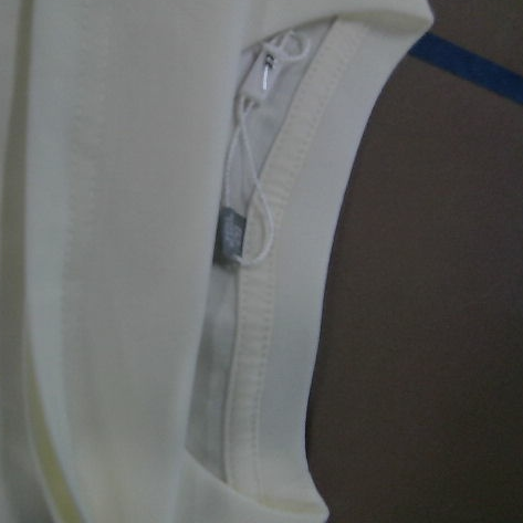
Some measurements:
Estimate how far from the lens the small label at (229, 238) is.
Approx. 153 mm

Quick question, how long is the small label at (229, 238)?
Approx. 17 mm

